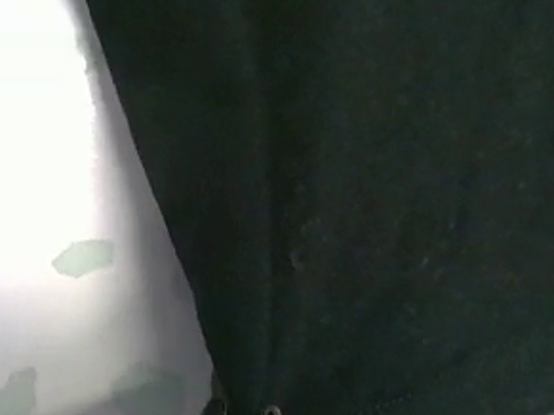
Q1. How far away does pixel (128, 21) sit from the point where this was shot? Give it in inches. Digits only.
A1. 5

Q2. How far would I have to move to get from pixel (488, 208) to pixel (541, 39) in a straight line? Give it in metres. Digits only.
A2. 0.04

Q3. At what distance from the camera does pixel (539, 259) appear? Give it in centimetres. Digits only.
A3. 21

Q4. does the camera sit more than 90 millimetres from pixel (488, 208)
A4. yep

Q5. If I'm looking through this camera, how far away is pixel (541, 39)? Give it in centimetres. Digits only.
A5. 19

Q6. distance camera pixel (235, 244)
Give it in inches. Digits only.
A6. 6

